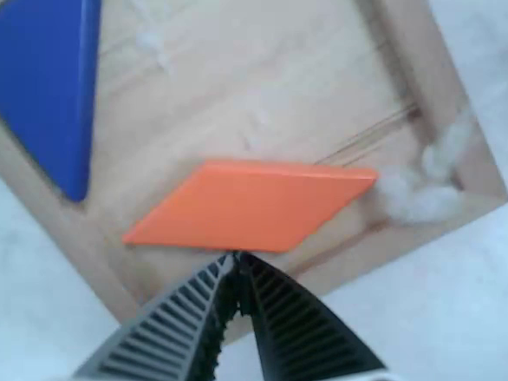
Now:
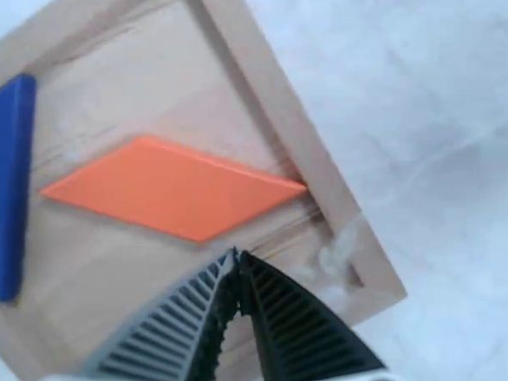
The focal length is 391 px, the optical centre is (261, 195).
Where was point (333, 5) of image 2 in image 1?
out of view
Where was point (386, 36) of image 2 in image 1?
out of view
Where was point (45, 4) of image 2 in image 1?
out of view
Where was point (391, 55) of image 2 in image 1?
out of view
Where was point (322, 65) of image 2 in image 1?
out of view
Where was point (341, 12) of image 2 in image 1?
out of view
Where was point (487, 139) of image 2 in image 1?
out of view
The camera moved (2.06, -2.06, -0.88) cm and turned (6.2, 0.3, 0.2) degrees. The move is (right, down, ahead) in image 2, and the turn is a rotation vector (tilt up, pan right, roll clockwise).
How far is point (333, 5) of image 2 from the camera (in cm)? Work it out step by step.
Same point in image 1: out of view, so can't triangulate
Estimated depth ≈ 12.3 cm
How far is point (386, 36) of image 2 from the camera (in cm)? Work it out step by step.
Same point in image 1: out of view, so can't triangulate
Estimated depth ≈ 12.5 cm
